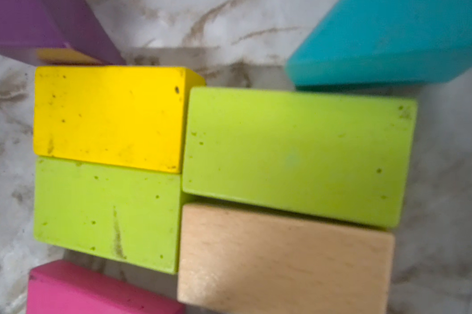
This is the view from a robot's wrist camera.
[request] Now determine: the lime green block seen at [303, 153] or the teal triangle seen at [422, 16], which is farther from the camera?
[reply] lime green block
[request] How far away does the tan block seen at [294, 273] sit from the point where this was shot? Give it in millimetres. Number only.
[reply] 82
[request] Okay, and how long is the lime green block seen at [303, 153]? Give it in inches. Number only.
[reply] 2.3
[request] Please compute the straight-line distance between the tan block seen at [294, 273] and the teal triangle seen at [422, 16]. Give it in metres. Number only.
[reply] 0.061
